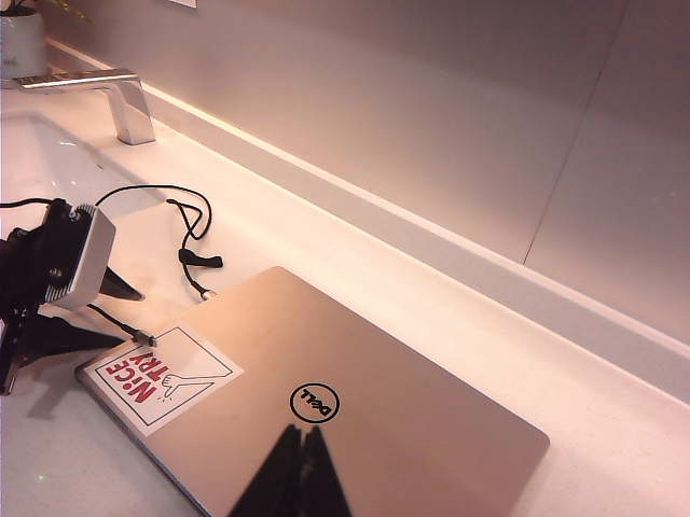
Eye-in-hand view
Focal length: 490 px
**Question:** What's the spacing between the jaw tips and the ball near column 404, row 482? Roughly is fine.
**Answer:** Not visible

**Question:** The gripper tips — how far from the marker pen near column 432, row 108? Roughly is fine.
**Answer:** Not in frame

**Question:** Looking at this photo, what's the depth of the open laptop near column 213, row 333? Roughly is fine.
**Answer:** No open laptop visible

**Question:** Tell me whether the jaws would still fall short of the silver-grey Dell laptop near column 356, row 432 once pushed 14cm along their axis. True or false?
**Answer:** True

